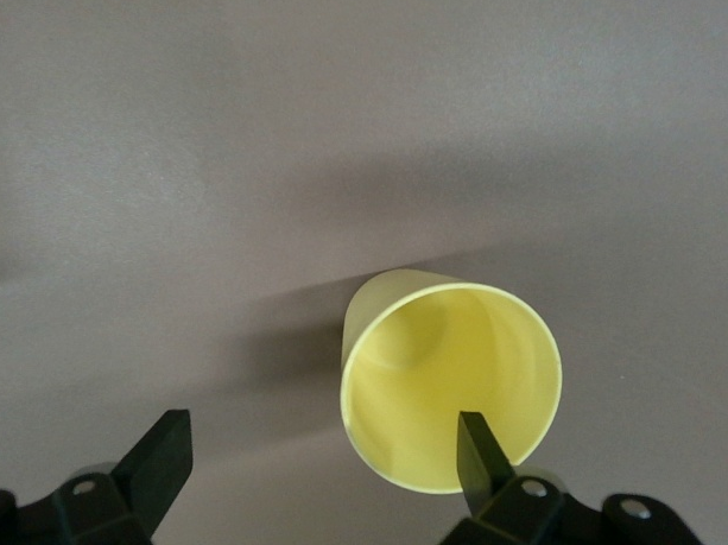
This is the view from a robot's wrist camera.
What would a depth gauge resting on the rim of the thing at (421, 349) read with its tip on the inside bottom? 82 mm
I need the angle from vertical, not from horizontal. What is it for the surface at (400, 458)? 8 degrees
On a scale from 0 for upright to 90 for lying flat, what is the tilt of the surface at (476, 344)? 10 degrees
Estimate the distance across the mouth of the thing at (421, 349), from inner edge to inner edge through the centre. 73 mm
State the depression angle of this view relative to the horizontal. 77 degrees
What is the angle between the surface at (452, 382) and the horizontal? 78 degrees
